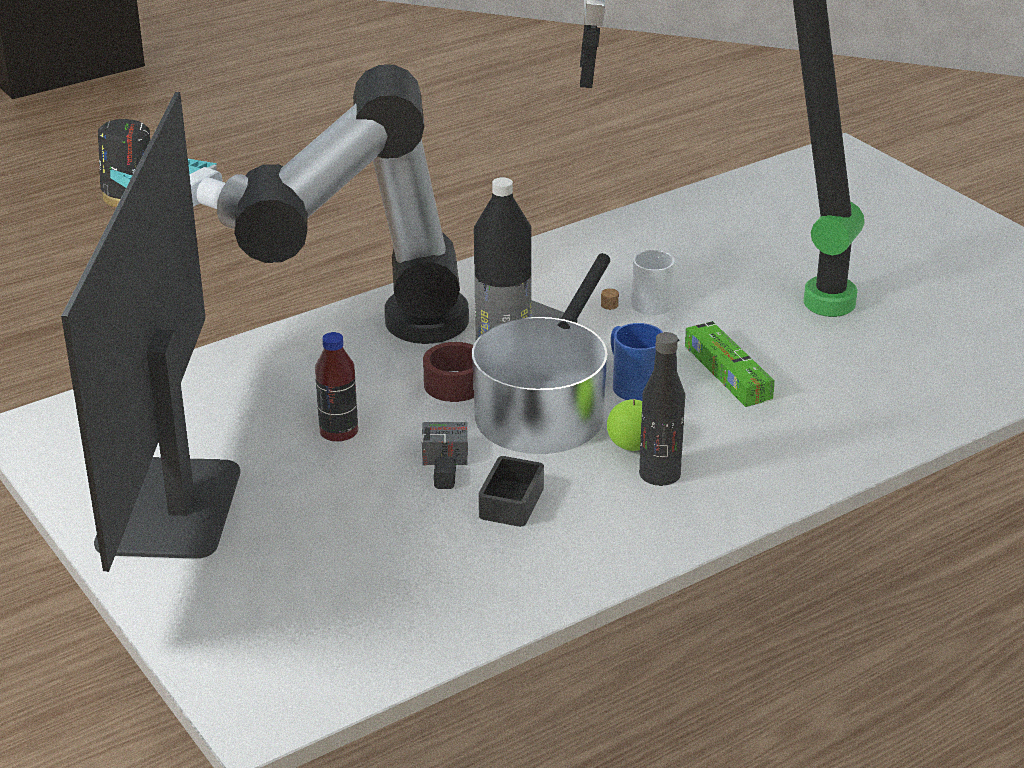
The distance between the lens and the bottle at pixel (662, 417) is 2.55 meters.
The tray at pixel (511, 491) sits 2.60 meters from the camera.
When the spot at (95, 240) and the spot at (516, 297) are compared by distance to the camera, the closer is the spot at (516, 297).
Seen from the camera, of the spot at (536, 174) and the pot at pixel (542, 366) the further one is the spot at (536, 174).
Between the spot at (583, 361) and the spot at (77, 277), the one closer to the camera is the spot at (583, 361).
The vector from the bottle at pixel (662, 417) to the mug at pixel (652, 282) has a length of 0.47 meters.
The spot at (432, 453) and the pot at pixel (542, 366) sit about 0.27 meters from each other.
In this image, the depth of the mug at pixel (652, 282) is roughly 2.97 meters.
